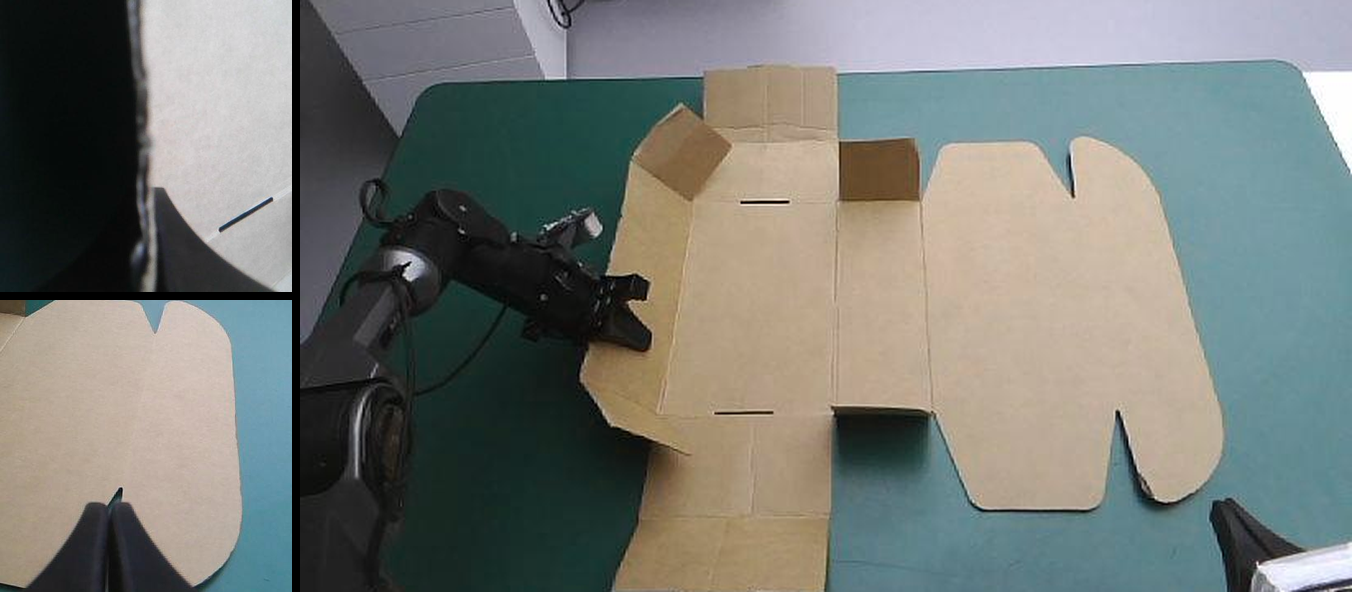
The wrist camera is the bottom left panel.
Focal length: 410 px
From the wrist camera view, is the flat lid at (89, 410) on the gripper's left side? Yes.
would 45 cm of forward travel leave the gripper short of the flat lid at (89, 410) No.
